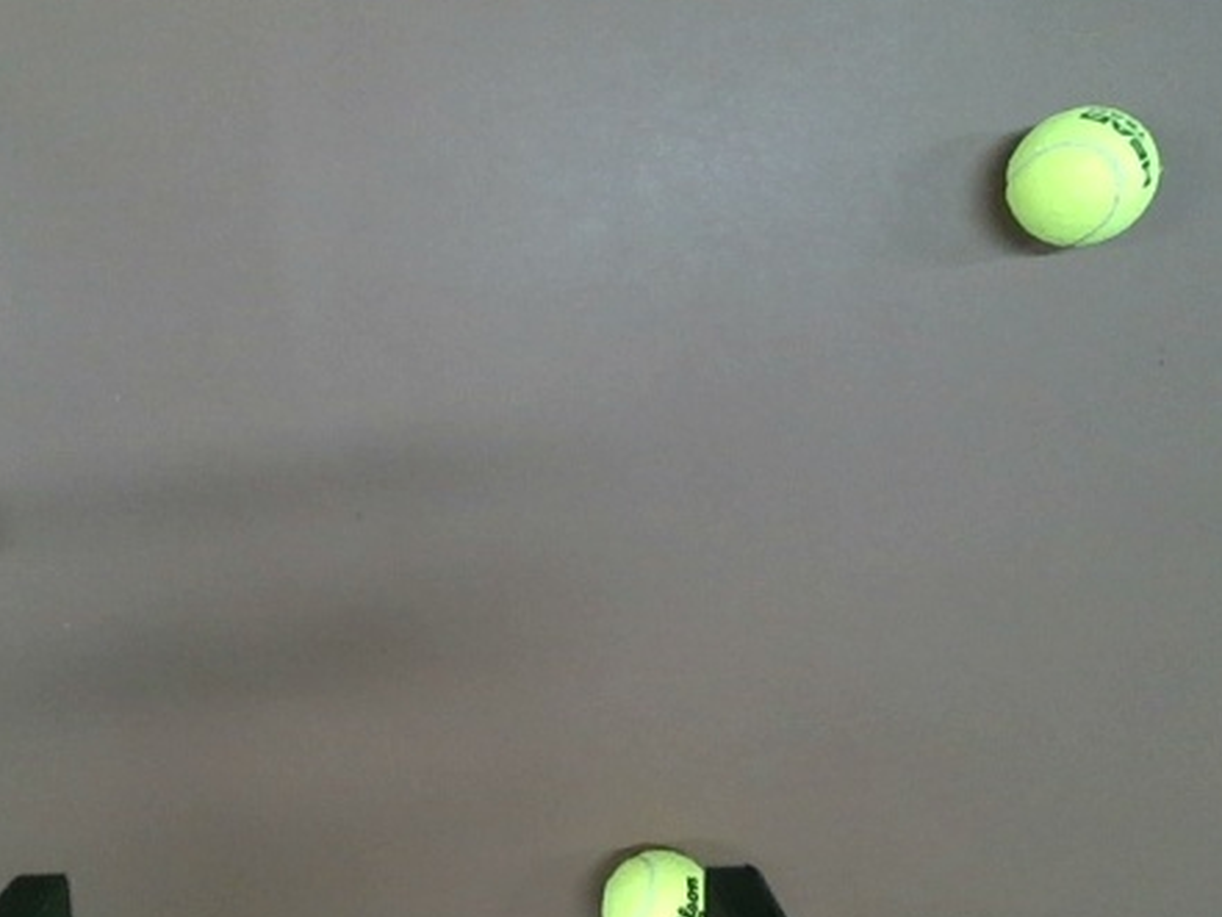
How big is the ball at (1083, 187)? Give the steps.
Actual span ≈ 6.4 cm
Edge pixels: (1083, 109), (1083, 245)
Span in pixels = 245 − 109 = 136 px
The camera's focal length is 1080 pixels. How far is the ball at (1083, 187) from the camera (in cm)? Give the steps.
Depth = focal length × actual span / span in pixels = 1080 × 6.4 / 136 = 50.8 cm
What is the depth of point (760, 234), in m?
0.574
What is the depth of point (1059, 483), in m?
0.591
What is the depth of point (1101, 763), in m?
0.620
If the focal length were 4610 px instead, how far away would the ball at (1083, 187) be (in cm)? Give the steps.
Depth = focal length × actual span / span in pixels = 4610 × 6.4 / 136 = 216.9 cm
